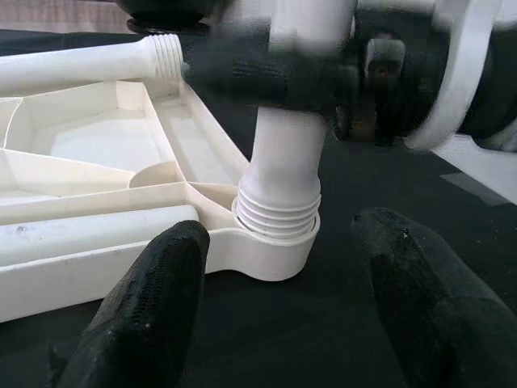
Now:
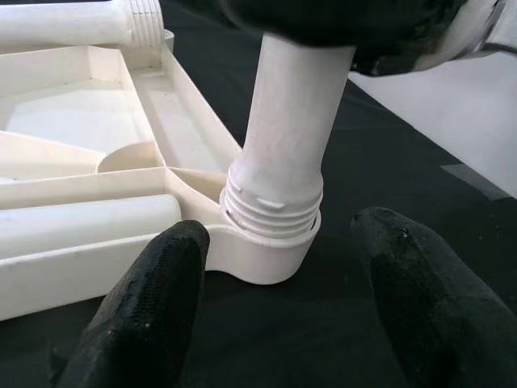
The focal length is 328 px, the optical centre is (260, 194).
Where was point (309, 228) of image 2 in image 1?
[310, 229]
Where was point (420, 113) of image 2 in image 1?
hidden
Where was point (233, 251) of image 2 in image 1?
[244, 251]
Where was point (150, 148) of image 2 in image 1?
[172, 166]
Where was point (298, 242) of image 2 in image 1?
[300, 241]
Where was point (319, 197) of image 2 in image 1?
[317, 200]
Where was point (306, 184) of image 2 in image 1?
[304, 191]
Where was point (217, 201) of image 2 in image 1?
[230, 209]
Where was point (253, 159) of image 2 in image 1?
[258, 168]
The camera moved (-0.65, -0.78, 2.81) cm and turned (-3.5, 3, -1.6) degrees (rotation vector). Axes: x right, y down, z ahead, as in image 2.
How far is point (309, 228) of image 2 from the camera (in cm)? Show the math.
In image 1: (310, 229)
Lens distortion: small
With the camera's turn undone = (310, 229) rotated by (3.5, -3, 1.6) degrees = (292, 210)
Parallax in y = 210 - 228 = -18 px
Pixels from centre = 210 - 194 = 16 px
Depth = (focal length * move down - pixels from centre * move ahead) / parallax = (328 * (-0.78) - 16 * 2.81) / (-18) = (-255.84 - 44.96) / (-18) = -300.8 / (-18) = 16.7 cm
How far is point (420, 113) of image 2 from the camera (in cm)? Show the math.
In image 1: hidden, so can't triangulate
Estimated depth: about 40.4 cm
